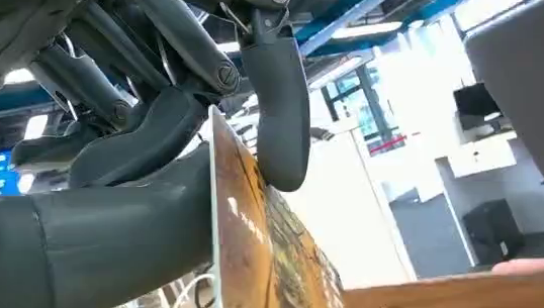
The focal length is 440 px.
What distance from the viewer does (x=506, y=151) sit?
221.2cm

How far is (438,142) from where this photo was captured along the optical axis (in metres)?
2.59

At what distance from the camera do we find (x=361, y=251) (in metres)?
0.56

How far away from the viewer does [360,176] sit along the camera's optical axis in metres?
0.57

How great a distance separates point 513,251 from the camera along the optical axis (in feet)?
7.82

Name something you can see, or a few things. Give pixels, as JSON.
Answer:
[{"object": "card", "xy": [271, 293]}]

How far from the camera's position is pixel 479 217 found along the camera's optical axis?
239.8 cm

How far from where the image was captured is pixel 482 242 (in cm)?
239.7

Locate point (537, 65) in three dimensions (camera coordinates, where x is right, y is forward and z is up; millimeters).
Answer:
(98, 162, 33)

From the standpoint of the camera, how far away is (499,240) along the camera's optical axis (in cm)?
237.9
